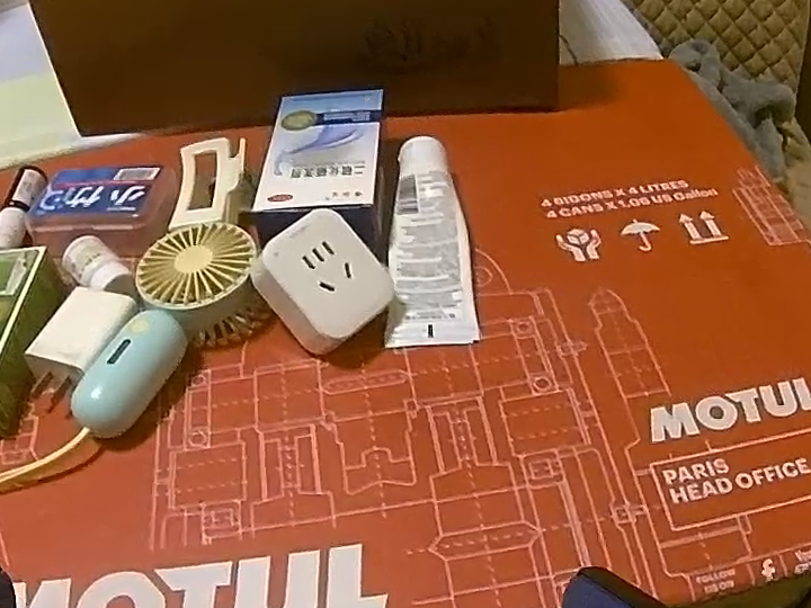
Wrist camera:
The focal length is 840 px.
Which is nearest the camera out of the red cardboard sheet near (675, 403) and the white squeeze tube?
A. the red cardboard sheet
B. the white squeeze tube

A.

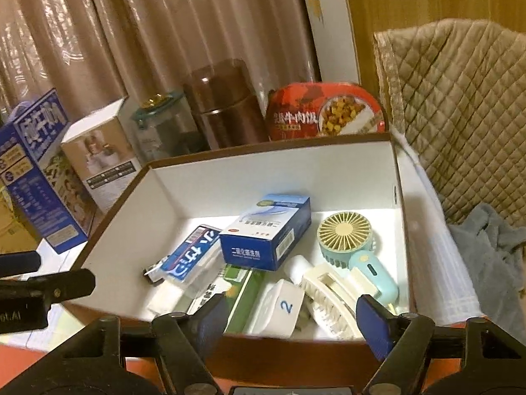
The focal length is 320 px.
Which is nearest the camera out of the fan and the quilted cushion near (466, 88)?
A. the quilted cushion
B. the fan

B.

